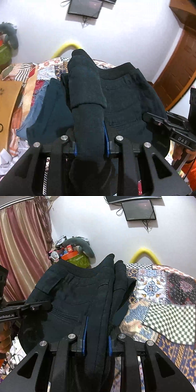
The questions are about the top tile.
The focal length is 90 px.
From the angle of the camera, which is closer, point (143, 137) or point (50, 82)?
point (143, 137)

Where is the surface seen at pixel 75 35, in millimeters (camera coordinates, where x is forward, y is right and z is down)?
(1038, -288, -867)

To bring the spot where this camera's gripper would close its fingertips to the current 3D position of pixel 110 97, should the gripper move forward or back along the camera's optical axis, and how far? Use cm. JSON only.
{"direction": "forward", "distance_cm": 5.3}

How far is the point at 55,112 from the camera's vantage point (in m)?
0.358

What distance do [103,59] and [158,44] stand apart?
1.265 m

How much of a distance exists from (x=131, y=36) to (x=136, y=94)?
1.503 metres

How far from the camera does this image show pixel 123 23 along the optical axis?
1.016 metres

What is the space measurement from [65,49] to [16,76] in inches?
33.39

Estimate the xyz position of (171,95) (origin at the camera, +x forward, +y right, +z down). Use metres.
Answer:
(1.566, 1.632, -0.043)

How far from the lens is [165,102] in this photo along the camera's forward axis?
1.708 metres

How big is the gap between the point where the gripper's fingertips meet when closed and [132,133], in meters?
0.089

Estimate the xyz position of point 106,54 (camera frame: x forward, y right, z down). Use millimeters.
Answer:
(1403, 139, -705)

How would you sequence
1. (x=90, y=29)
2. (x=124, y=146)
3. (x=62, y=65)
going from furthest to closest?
(x=90, y=29)
(x=62, y=65)
(x=124, y=146)

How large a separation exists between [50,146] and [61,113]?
1.073ft

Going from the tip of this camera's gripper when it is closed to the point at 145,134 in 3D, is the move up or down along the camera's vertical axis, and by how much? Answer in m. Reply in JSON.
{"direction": "down", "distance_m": 0.038}

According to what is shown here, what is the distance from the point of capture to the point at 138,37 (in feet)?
4.022

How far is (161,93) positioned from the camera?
6.064 ft

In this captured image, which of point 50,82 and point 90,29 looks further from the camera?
point 90,29

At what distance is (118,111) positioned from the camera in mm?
178

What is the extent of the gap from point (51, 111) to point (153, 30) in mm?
1937

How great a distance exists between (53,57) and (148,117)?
4.655ft

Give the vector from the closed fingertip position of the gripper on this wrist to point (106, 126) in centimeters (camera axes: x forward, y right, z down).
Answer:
(-3.1, 1.8, -0.2)

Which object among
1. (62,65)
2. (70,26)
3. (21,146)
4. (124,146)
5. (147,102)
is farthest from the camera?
(70,26)

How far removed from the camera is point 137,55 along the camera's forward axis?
1.528m

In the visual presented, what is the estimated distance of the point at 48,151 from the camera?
0.062m

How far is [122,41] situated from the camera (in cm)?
126.6
